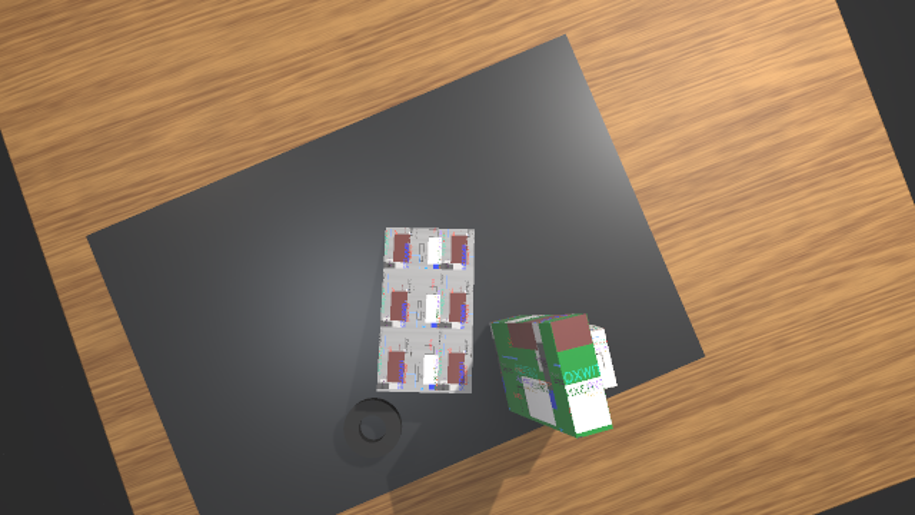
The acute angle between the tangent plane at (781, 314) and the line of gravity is 90 degrees.
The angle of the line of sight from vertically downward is 2 degrees.
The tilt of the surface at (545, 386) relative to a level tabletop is 78 degrees.
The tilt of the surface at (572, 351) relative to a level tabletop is 12 degrees.
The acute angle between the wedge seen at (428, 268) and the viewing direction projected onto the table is 3 degrees.
